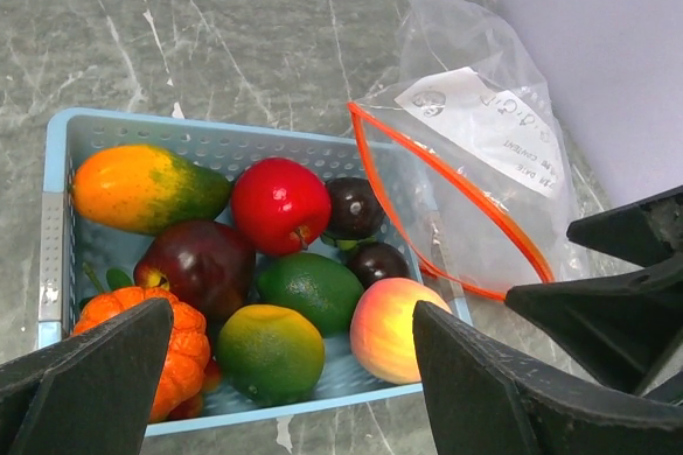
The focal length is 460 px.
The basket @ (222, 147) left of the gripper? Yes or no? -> Yes
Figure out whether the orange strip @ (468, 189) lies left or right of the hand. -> Right, judging by the image.
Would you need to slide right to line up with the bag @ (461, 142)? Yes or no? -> Yes
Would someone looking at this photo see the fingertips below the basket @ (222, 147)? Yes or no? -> Yes.
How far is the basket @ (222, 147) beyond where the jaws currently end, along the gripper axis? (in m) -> It's 0.208 metres.
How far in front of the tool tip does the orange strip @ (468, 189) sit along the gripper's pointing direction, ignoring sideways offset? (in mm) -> Approx. 148 millimetres.
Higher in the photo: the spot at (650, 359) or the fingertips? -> In the photo, the fingertips appear higher than the spot at (650, 359).
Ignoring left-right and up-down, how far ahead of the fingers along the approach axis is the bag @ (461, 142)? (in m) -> About 0.190 metres, forward only.
